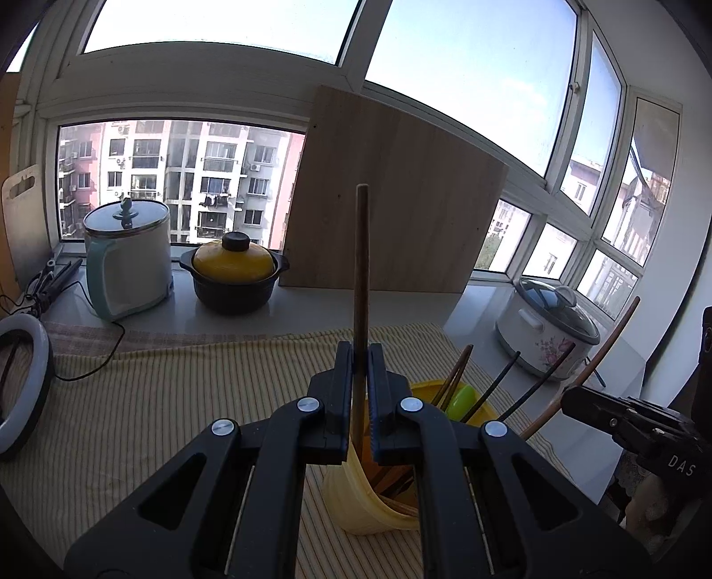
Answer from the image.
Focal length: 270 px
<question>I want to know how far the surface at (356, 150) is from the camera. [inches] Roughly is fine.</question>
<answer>19 in.</answer>
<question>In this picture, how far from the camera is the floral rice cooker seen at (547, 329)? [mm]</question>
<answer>462 mm.</answer>
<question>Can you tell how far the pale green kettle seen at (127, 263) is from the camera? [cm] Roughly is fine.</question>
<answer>30 cm.</answer>
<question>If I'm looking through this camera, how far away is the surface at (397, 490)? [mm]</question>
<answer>204 mm.</answer>
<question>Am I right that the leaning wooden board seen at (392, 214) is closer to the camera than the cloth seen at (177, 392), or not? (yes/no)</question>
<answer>No.</answer>
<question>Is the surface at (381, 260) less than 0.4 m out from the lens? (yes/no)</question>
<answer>No.</answer>
